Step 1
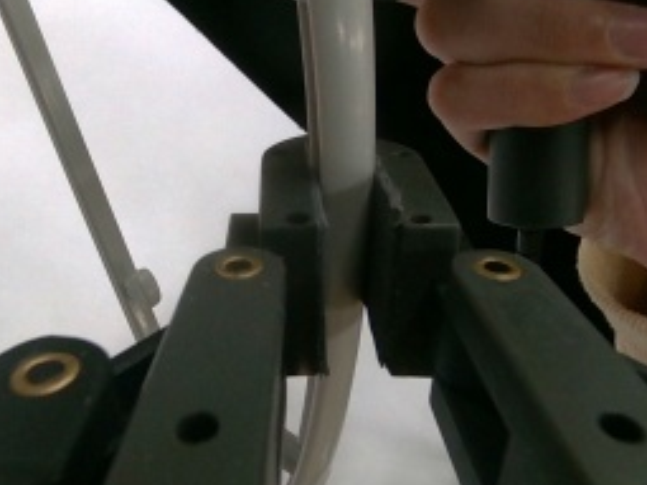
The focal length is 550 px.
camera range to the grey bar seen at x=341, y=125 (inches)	3.7
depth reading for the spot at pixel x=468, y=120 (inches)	6.5
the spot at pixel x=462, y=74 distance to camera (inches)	6.3
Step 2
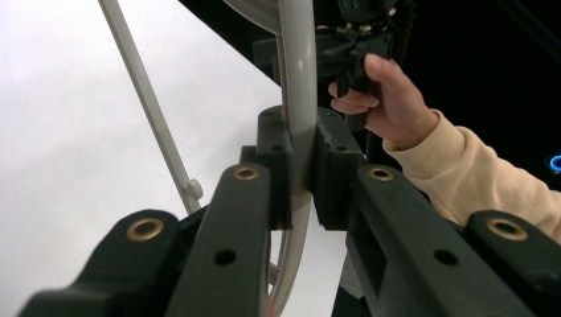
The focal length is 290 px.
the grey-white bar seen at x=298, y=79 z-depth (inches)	3.6
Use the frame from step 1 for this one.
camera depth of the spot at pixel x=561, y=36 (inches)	5.6
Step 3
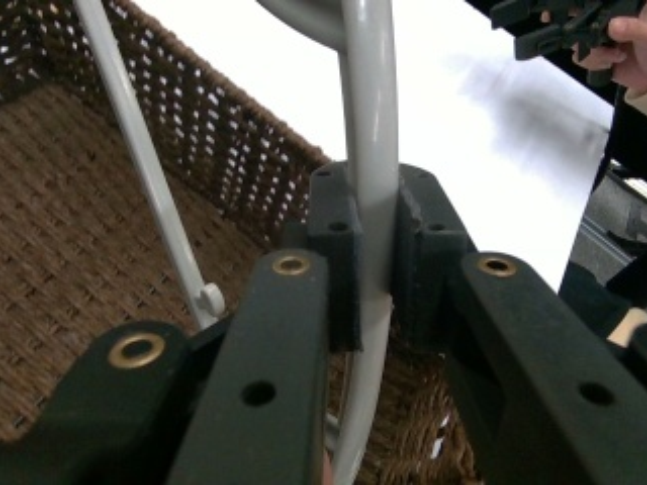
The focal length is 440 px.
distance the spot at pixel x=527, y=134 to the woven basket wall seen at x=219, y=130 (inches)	15.8
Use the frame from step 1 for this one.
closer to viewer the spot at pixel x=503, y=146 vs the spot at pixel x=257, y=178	spot at pixel x=503, y=146
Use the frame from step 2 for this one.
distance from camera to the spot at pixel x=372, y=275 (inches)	2.9
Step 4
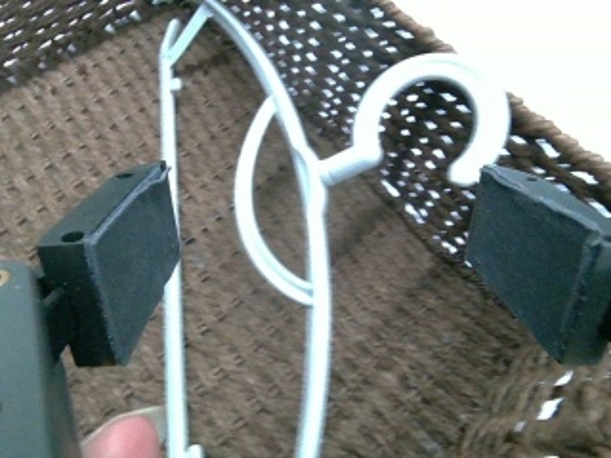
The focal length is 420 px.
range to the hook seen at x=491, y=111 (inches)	6.7
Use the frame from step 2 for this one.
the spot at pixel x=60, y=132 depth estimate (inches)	10.5
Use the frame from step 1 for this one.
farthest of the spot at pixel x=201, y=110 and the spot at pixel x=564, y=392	spot at pixel x=201, y=110
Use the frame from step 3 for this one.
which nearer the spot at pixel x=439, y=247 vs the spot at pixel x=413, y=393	spot at pixel x=439, y=247
